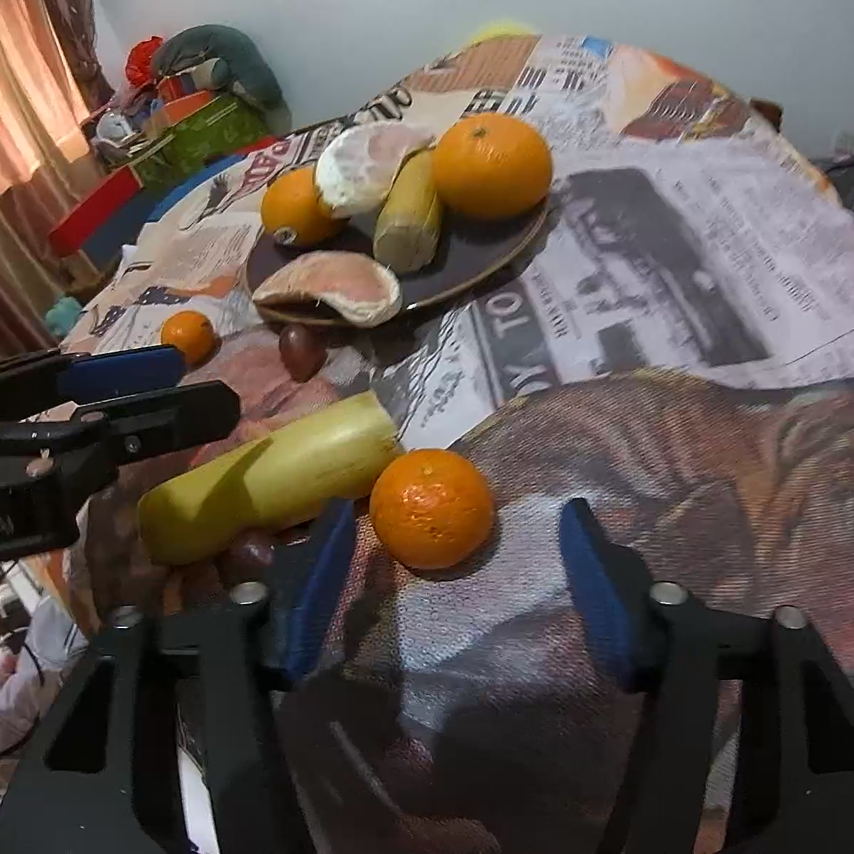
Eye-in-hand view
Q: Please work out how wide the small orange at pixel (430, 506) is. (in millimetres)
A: 35
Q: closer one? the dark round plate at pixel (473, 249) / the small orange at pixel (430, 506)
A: small orange
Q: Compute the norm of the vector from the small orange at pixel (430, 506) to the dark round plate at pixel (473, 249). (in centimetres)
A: 16.1
